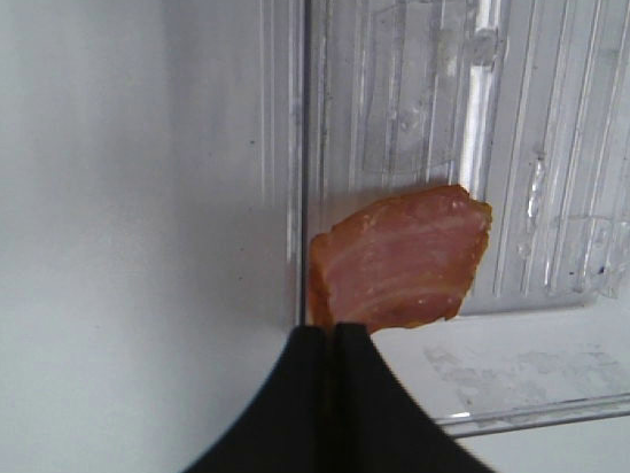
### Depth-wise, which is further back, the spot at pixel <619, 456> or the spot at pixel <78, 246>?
The spot at pixel <619, 456>.

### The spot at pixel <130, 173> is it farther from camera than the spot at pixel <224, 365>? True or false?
False.

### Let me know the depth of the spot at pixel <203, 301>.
Around 0.179m.

